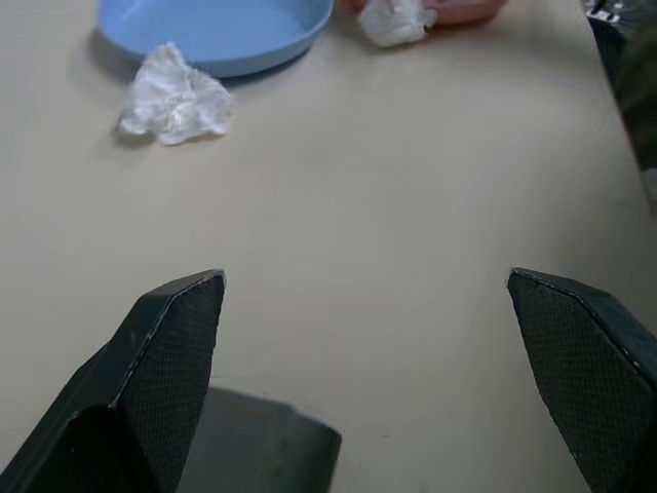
The true width of the tissue at (177, 103) is 0.063 m.
Relative to the camera, the tissue at (177, 103) sits at a depth of 0.260 m.
